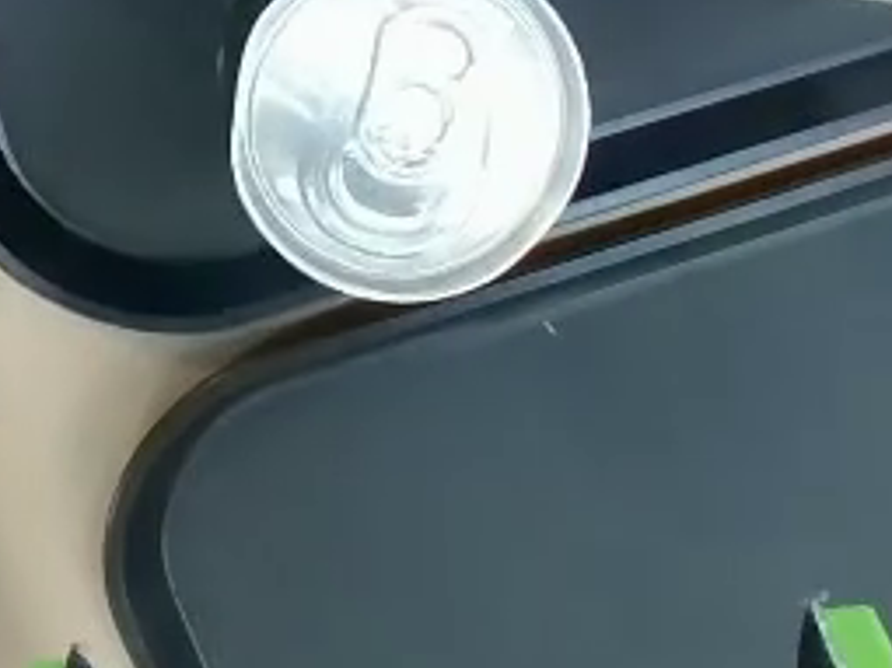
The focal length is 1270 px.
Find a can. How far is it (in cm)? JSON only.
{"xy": [414, 113], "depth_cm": 17.5}
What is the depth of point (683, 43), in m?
0.296
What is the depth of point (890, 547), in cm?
34.6
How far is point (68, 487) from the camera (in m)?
0.306
